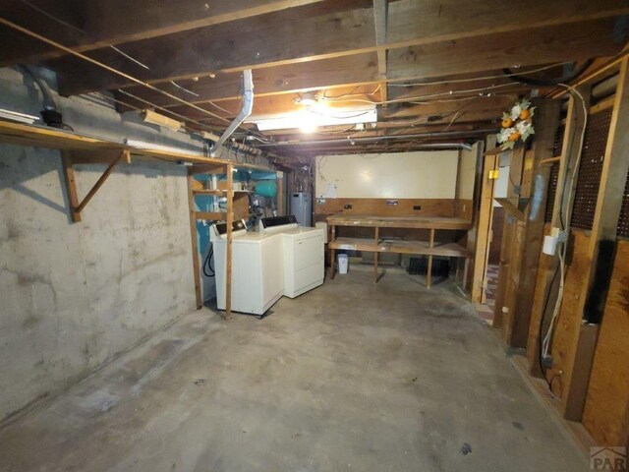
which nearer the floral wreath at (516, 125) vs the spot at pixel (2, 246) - The spot at pixel (2, 246).
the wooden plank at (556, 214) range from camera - 2.4 m.
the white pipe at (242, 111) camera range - 2.5 m.
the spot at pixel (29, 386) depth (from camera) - 2.3 m.
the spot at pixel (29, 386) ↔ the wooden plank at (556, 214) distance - 4.2 m.
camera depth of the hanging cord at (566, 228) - 2.3 m.
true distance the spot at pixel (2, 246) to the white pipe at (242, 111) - 1.9 m.
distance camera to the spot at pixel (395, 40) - 1.7 m.
